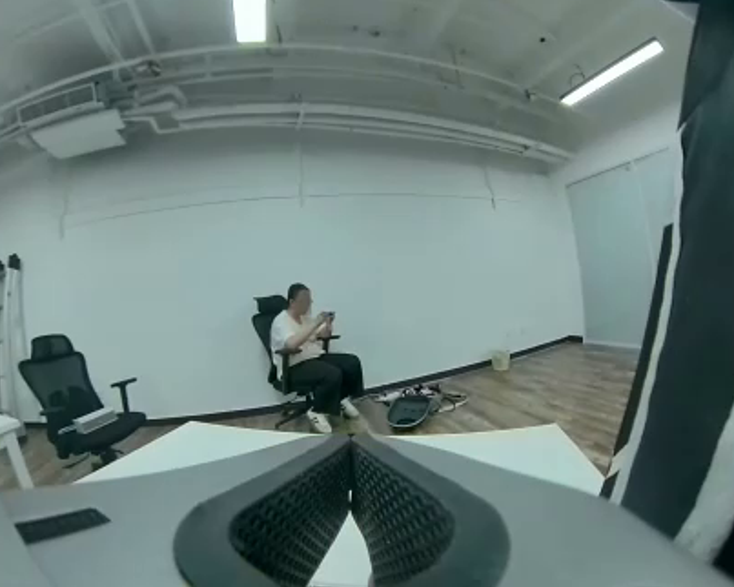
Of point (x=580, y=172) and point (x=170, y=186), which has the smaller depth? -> point (x=170, y=186)
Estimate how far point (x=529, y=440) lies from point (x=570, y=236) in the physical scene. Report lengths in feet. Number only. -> 14
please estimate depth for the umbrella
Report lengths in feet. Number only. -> umbrella not visible
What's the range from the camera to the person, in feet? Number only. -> 8
